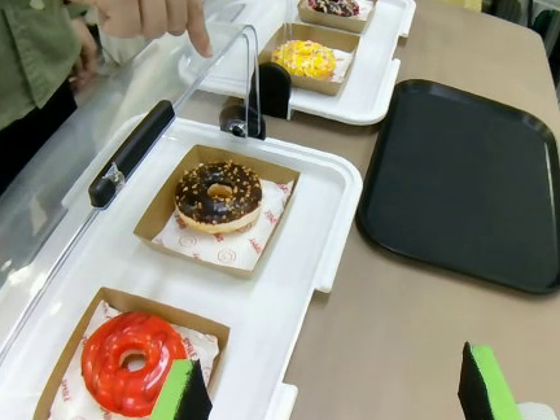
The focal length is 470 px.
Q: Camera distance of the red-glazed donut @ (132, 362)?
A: Approx. 36.8cm
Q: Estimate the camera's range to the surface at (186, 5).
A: Approx. 31.7cm
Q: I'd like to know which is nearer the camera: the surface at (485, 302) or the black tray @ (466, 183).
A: The surface at (485, 302)
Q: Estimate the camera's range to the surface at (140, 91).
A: Approx. 35.2cm
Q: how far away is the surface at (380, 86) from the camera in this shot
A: Approx. 65.9cm
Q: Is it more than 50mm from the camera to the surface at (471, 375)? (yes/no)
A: Yes
